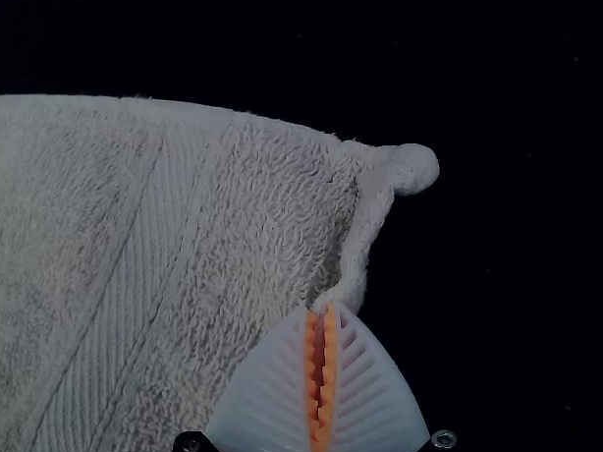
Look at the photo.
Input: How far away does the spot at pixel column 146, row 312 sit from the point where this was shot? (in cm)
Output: 13.3cm.
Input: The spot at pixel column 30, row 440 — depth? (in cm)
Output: 12.8cm.
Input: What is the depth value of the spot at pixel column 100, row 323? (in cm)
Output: 13.5cm.
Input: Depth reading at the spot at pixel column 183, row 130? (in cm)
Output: 15.1cm.
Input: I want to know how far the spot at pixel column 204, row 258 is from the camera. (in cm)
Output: 13.5cm.
